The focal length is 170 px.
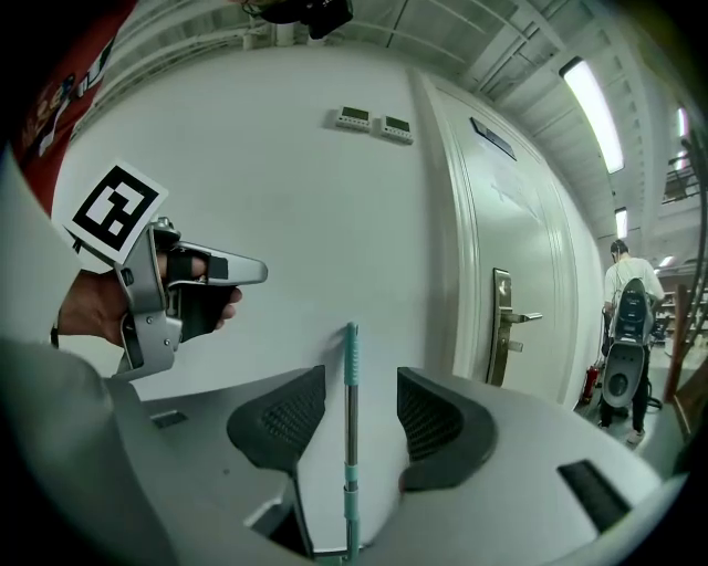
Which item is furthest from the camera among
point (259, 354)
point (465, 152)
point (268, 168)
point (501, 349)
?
point (465, 152)

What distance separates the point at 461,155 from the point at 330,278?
561mm

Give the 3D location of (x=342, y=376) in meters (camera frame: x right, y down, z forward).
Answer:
(-0.025, 0.158, 0.265)

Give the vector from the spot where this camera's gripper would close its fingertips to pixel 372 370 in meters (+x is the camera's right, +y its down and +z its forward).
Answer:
(0.034, 0.100, 0.170)

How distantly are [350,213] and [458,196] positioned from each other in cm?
26.2

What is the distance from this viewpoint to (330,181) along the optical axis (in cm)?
29.6

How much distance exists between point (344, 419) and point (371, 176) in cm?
48.1

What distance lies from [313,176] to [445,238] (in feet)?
0.990

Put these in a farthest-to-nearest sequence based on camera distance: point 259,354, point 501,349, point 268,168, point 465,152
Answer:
point 465,152 > point 501,349 > point 268,168 > point 259,354

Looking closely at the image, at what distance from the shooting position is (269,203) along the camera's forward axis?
10.51 inches

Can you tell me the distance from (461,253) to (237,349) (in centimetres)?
45.5

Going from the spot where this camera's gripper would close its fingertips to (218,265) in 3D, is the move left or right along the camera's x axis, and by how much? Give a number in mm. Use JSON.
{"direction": "left", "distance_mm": 125}

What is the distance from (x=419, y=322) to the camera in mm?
306

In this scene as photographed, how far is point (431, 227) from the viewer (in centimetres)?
33.5

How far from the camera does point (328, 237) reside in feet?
0.935

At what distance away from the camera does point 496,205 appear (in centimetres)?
40.8

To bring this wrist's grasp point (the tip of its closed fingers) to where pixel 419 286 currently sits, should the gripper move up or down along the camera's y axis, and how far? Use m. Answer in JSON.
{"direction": "up", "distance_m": 0.048}

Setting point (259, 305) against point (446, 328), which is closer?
point (259, 305)

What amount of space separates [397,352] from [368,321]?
3.20 inches

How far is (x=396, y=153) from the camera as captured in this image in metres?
0.339

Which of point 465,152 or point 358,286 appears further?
point 465,152

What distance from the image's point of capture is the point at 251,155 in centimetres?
26.5

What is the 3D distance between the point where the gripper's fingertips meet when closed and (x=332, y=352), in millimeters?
174

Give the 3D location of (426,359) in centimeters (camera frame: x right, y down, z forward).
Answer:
(13.8, 14.9, 30.1)

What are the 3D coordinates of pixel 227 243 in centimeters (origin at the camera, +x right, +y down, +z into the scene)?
(-22.5, -7.1, 24.5)

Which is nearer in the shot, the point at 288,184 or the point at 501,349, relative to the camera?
the point at 288,184

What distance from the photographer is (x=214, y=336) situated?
0.738 ft
